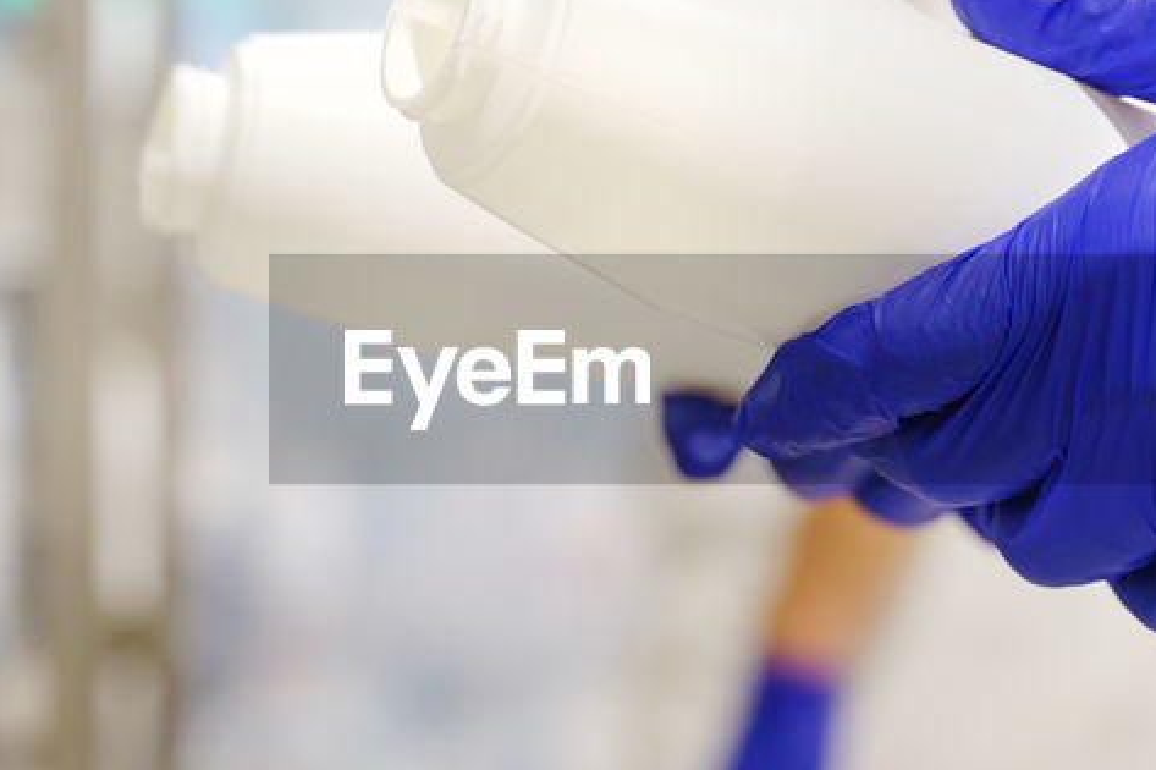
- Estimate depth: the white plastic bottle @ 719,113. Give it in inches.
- 27.2 inches
